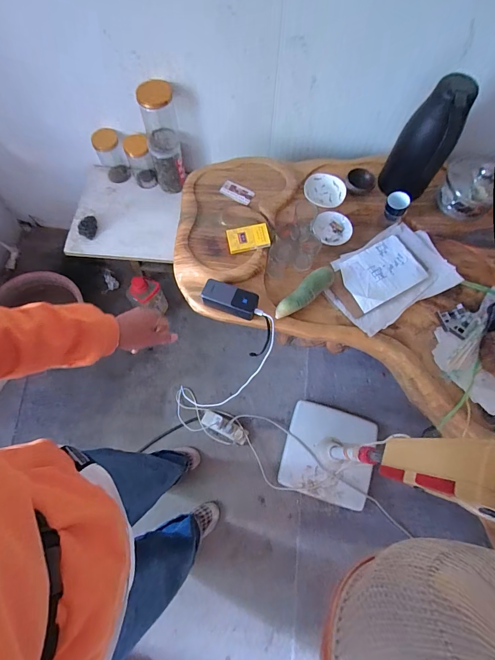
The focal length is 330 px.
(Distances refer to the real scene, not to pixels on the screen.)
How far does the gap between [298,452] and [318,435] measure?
102 millimetres

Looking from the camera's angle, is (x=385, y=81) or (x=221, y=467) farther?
(x=221, y=467)

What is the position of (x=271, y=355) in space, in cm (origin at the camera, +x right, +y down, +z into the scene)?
(10.4, 10.9, 140.9)

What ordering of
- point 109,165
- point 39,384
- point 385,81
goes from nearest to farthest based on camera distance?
1. point 385,81
2. point 109,165
3. point 39,384

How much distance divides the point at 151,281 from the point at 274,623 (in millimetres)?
1290

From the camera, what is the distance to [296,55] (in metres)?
0.828

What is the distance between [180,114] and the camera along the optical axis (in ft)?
3.292

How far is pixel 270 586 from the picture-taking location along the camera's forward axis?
1160 millimetres

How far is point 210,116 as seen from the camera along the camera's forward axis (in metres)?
1.008

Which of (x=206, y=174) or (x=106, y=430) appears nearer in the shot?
(x=206, y=174)

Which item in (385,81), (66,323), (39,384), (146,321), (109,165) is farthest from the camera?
(39,384)

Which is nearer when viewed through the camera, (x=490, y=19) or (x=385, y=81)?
(x=490, y=19)

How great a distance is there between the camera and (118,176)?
1.193 meters

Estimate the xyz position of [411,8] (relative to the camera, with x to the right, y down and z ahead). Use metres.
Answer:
(0.366, -0.719, 0.738)

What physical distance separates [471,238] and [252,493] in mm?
1100

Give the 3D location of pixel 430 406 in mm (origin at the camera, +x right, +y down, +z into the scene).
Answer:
(435, 183, 786)

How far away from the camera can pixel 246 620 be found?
44.58 inches

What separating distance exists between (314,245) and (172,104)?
1.969 feet

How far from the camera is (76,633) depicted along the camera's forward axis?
296 mm

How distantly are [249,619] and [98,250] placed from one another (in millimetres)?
1358

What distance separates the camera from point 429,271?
85.0cm

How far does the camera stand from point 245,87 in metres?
0.932

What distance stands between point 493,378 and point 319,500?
74.7 centimetres
